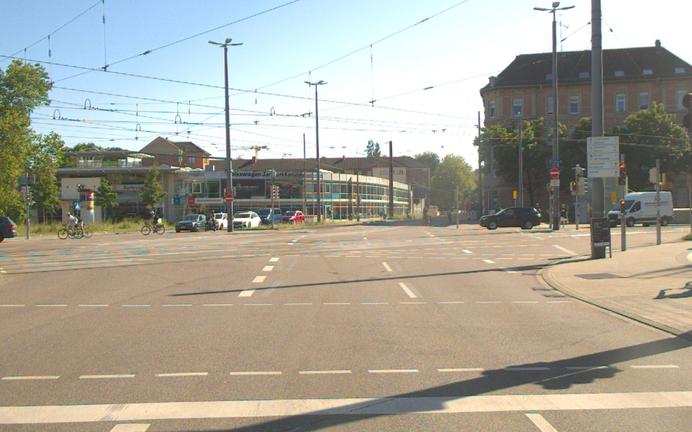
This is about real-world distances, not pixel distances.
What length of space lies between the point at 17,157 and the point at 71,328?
71.1 meters

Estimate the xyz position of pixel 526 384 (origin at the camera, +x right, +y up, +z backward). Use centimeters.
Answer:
(166, -148, -698)

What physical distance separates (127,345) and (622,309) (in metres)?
8.06

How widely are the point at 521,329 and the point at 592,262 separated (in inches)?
508

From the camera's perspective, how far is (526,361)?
808cm

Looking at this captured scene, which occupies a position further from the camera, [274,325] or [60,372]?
[274,325]

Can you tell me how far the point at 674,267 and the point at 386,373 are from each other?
46.1ft

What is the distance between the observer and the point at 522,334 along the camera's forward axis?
9984 millimetres

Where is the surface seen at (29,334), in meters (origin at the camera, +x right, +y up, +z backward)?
(-4.09, -1.46, -9.65)

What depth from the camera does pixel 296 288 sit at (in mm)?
15696

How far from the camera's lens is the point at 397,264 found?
22654 millimetres

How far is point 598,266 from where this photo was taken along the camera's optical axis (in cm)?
2070

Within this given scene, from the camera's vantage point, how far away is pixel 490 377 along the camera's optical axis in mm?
7310

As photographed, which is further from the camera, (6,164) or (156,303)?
(6,164)

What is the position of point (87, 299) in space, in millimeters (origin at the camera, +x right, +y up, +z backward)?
(-4752, -1454, -13757)

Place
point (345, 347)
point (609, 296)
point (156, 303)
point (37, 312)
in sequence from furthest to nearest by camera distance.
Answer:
point (609, 296), point (156, 303), point (37, 312), point (345, 347)

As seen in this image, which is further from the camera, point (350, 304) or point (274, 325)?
point (350, 304)

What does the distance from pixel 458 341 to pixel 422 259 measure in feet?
48.9

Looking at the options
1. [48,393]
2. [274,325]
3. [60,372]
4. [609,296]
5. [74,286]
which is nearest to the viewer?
[48,393]

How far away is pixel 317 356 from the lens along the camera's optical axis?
8265mm

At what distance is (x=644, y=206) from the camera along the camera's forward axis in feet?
198

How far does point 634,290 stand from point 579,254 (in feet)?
36.6

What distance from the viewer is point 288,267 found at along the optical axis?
21.3m
